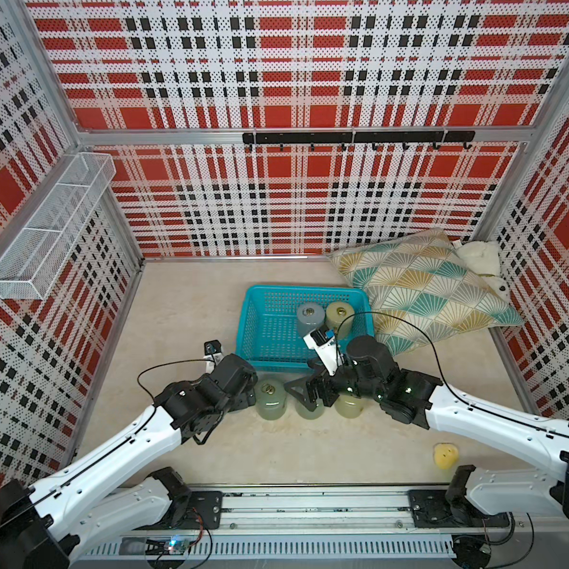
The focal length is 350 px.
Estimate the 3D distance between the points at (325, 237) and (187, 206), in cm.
48.2
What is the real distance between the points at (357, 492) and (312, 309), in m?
0.455
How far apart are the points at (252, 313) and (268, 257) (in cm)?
35.1
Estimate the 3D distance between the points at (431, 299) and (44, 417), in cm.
98.3
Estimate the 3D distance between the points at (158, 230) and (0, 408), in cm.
69.0
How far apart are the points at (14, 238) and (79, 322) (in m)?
0.330
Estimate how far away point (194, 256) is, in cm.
129.0
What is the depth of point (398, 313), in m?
0.903
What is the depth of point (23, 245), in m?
0.699
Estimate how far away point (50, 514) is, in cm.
40.4
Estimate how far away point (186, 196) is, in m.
1.094
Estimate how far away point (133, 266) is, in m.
1.258
